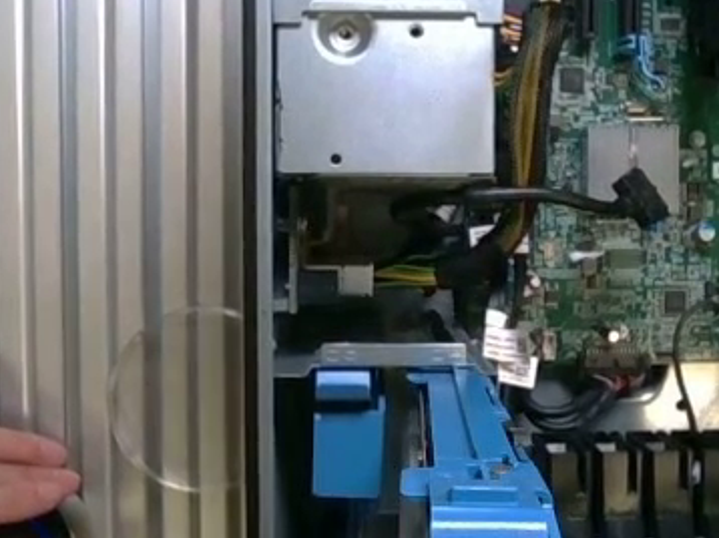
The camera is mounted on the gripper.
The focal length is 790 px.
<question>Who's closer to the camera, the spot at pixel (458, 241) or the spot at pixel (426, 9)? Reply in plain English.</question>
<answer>The spot at pixel (426, 9), it seems.</answer>
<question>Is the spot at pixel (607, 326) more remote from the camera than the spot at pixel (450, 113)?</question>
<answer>yes</answer>
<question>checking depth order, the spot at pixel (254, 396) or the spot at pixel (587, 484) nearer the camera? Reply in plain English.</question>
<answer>Looks like the spot at pixel (254, 396).</answer>
